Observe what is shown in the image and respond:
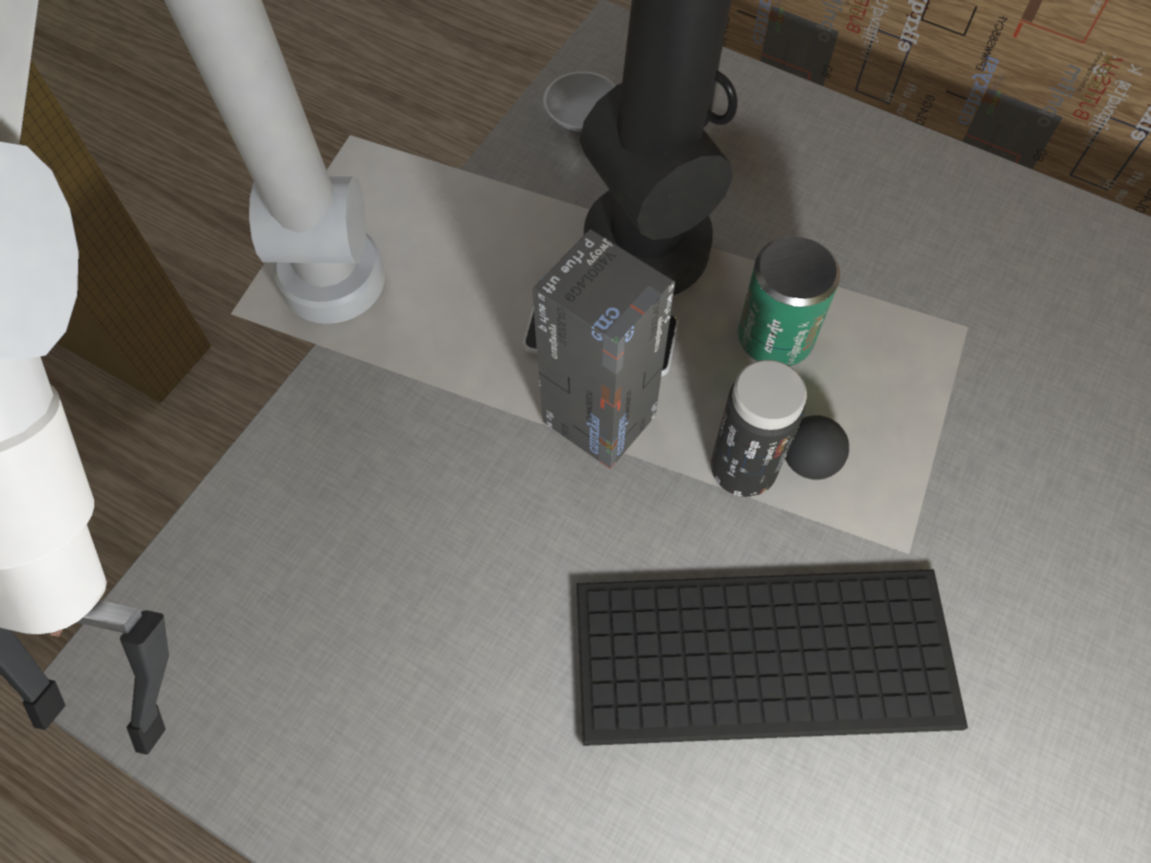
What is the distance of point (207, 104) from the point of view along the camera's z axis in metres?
2.346

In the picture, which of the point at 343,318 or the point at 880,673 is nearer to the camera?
the point at 880,673

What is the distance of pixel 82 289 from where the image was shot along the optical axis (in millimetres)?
1647

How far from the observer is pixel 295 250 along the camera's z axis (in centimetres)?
87.2

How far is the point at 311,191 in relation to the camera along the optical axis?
0.820m

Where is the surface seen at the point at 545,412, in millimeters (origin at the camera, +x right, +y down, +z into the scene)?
(-27, -17, 885)

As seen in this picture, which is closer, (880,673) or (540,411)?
(880,673)

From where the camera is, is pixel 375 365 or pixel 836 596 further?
pixel 375 365

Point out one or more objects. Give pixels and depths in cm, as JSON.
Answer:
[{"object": "box", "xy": [600, 345], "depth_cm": 71.5}, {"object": "bowl", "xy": [575, 97], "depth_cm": 108.5}]

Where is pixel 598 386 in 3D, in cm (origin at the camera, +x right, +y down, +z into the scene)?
(1.8, -3.5, 76.9)

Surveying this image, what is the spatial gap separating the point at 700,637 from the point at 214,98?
55.4cm

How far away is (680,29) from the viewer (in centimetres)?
71.4

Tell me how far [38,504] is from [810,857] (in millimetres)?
593

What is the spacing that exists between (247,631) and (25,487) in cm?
45.1

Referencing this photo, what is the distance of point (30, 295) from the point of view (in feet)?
1.185

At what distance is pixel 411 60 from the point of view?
240.7 centimetres

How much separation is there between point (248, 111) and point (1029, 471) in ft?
2.352

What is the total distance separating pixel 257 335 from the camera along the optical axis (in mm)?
2049
